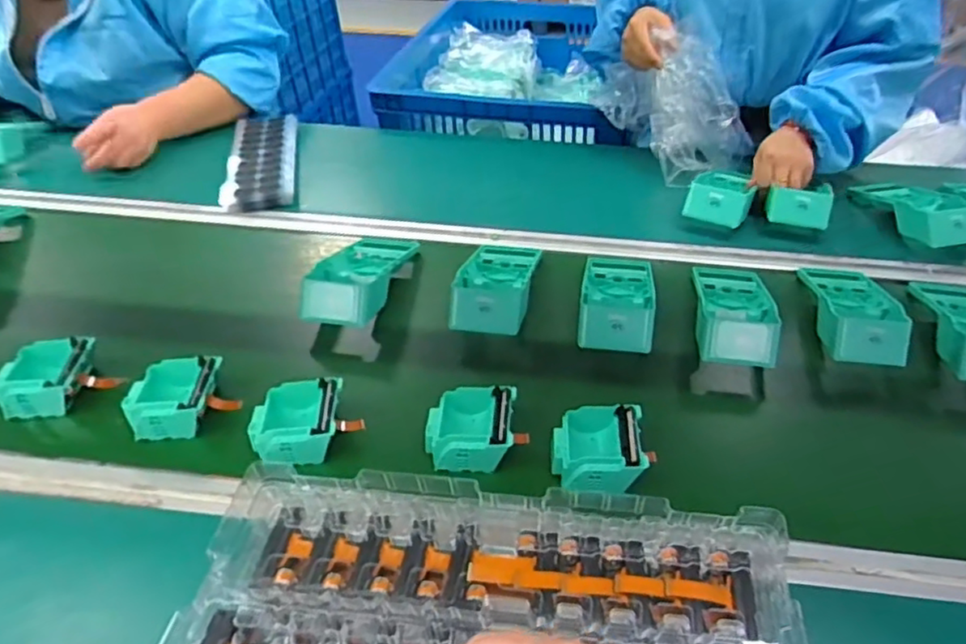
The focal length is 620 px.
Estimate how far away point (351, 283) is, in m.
0.73
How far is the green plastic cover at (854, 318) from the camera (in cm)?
73.6
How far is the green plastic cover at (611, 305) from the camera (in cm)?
73.8
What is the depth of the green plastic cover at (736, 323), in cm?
73.4
